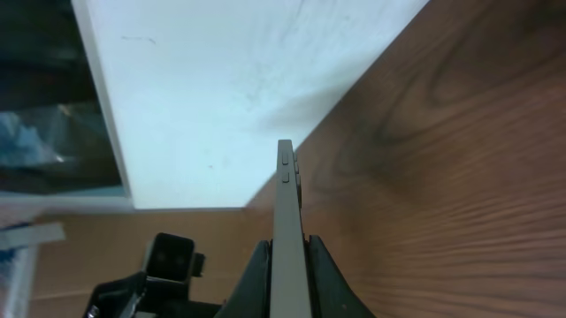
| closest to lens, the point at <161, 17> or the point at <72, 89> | the point at <161, 17> |
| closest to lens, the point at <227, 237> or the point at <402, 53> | the point at <402, 53> |
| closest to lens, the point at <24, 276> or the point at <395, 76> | the point at <395, 76> |
